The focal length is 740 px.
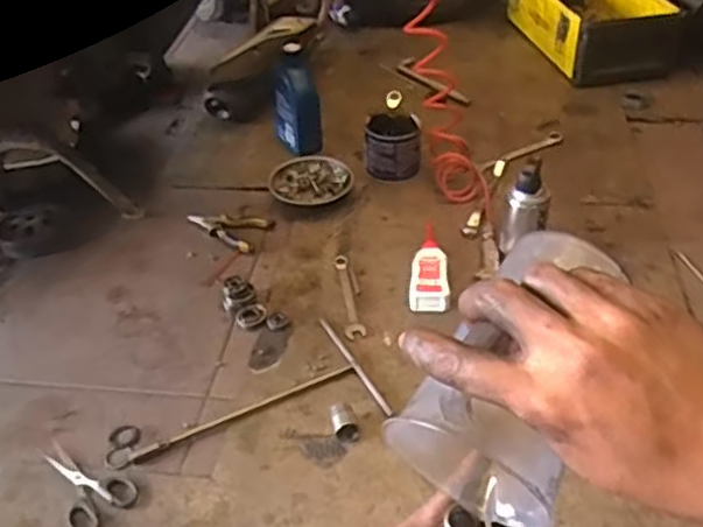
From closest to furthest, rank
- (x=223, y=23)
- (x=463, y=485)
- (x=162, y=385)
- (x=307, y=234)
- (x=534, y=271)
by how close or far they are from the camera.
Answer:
(x=534, y=271) < (x=463, y=485) < (x=162, y=385) < (x=307, y=234) < (x=223, y=23)

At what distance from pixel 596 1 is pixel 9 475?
204.2 cm

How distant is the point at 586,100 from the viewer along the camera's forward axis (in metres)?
1.762

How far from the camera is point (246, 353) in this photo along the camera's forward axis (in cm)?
107.3

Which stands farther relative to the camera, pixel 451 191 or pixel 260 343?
pixel 451 191

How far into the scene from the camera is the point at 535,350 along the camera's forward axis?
0.304m

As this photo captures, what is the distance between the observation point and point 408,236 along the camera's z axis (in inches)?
50.62

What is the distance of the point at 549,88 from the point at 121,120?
1.042m

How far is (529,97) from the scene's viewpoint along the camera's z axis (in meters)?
1.785

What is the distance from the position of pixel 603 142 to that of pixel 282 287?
2.695 feet

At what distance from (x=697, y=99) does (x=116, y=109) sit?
4.522 feet

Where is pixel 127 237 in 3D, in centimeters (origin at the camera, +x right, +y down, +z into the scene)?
(-39.5, -4.6, 131.5)

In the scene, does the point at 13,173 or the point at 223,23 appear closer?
the point at 13,173

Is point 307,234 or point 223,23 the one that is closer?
point 307,234

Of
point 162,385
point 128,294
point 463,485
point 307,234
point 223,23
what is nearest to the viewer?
point 463,485

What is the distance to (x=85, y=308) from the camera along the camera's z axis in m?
1.162

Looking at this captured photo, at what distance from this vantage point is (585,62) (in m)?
1.840

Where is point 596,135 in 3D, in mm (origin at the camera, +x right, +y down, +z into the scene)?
(534, -278, 1624)

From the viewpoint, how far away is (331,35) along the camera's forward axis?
7.010ft

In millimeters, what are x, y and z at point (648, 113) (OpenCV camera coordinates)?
(675, -340, 1690)

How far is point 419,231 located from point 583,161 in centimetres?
42.0

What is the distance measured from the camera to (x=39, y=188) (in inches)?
56.30

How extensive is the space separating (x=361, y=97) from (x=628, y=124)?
60.8cm
